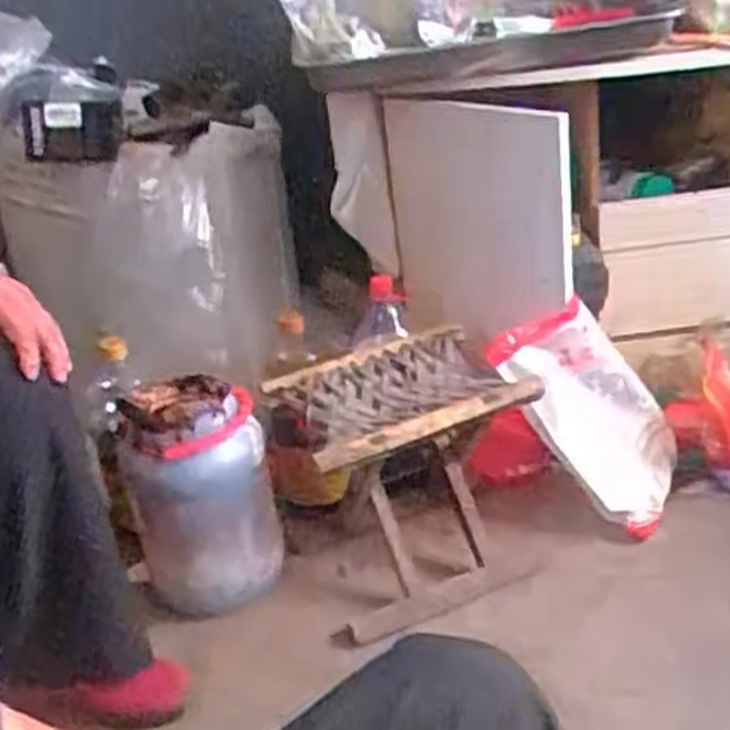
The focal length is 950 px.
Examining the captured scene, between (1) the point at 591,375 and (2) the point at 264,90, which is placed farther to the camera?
(2) the point at 264,90

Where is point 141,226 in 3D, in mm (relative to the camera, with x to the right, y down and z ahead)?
(-293, -182, 1259)

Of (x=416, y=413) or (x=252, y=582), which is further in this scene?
(x=252, y=582)

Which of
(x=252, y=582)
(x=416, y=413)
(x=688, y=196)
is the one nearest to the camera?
(x=416, y=413)

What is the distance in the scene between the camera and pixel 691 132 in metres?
1.344

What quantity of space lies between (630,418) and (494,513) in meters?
0.223

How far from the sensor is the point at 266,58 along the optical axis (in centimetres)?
131.7

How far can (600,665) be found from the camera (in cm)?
100.6

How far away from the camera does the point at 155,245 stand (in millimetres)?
1256

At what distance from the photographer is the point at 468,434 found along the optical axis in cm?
113.0

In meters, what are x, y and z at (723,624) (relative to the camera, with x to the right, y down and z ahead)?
(0.377, 0.273, 0.993)

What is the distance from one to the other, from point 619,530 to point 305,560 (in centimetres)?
40.9

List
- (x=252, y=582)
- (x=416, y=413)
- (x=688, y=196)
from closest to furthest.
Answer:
(x=416, y=413), (x=252, y=582), (x=688, y=196)

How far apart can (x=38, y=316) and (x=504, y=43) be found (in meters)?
0.610

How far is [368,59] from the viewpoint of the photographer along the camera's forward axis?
3.739 ft

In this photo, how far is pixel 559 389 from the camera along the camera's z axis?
1.148 metres

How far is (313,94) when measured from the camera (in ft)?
4.088

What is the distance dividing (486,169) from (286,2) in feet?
1.081

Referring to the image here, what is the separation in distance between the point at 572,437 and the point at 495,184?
35.3 cm

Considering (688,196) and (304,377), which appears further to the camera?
(688,196)

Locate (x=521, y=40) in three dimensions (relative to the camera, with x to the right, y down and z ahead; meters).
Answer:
(0.186, -0.386, 1.110)

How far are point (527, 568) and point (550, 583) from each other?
1.78 inches

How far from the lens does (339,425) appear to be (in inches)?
43.16
